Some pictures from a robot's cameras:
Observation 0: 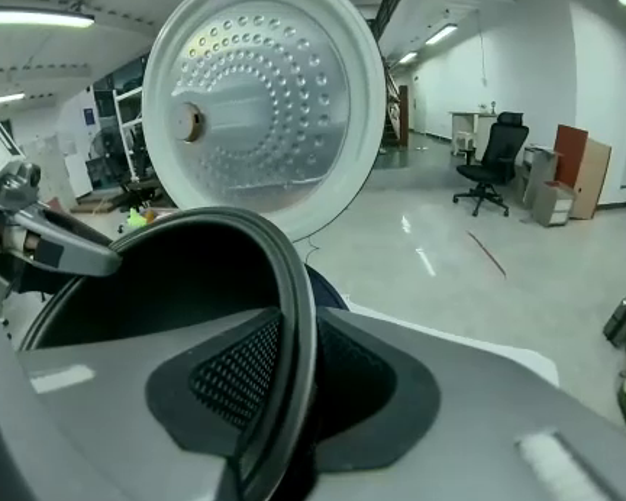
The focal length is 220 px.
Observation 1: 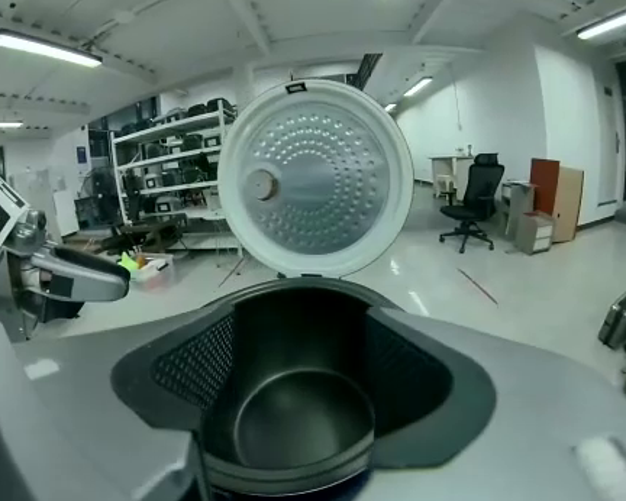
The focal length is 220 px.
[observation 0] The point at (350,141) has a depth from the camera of 15.4cm.
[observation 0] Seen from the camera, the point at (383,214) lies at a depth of 224.9cm.
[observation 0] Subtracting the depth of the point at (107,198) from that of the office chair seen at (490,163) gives -131.1cm.
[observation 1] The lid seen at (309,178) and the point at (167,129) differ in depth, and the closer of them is the lid seen at (309,178).
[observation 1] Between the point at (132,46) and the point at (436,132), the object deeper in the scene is the point at (436,132).
